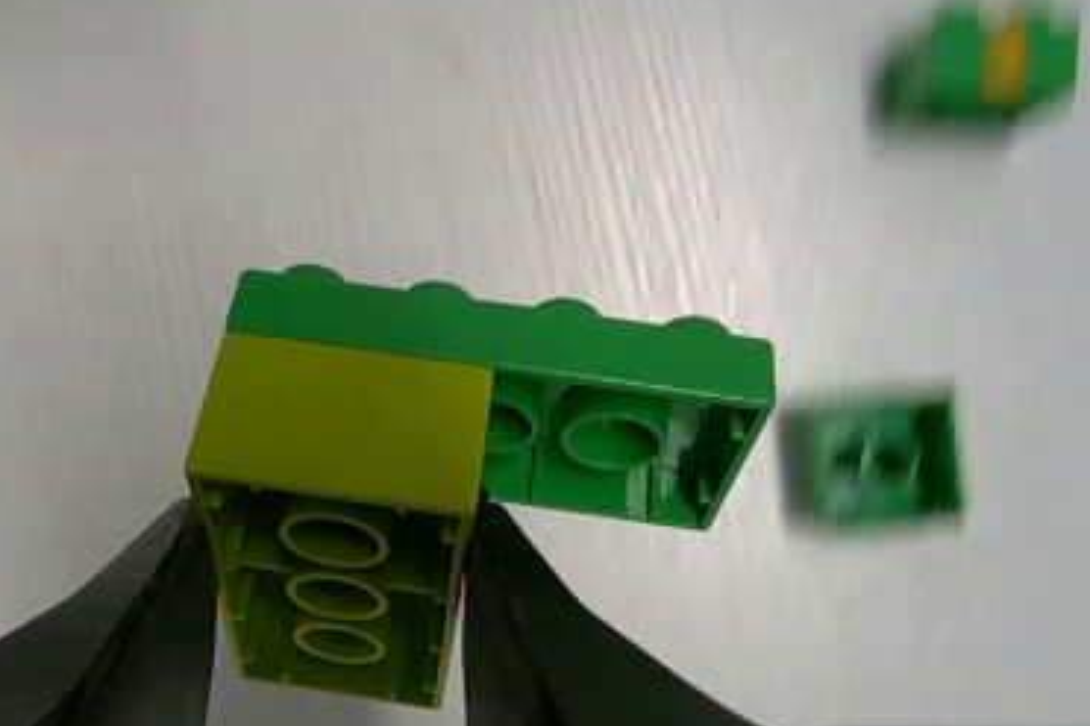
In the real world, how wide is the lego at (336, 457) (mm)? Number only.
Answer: 31
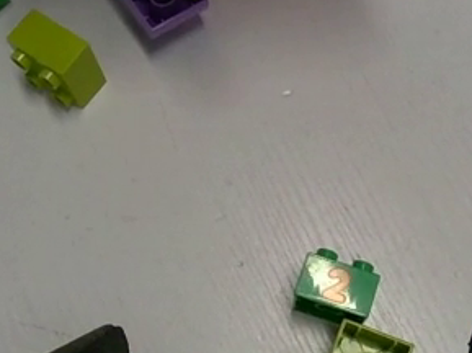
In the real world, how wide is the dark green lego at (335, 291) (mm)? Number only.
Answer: 31
